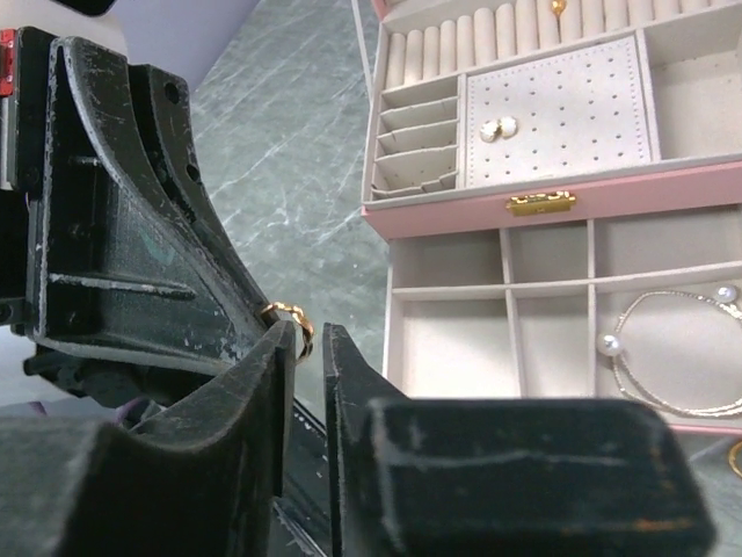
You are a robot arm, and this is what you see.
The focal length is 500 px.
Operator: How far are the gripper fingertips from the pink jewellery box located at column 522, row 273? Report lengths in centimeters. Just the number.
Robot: 24.3
